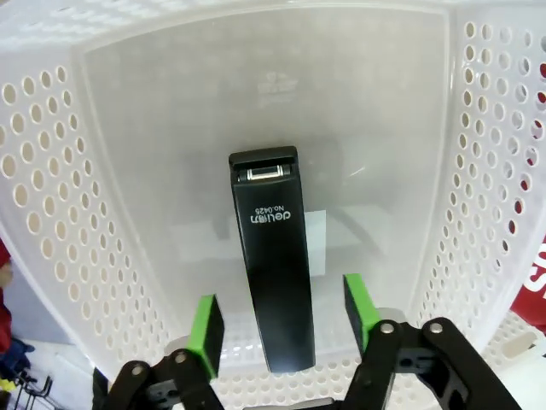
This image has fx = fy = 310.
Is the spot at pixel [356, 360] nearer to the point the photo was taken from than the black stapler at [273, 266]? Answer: no
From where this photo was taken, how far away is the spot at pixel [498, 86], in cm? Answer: 10.5 cm
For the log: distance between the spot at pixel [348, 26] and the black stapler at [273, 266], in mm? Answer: 112 mm
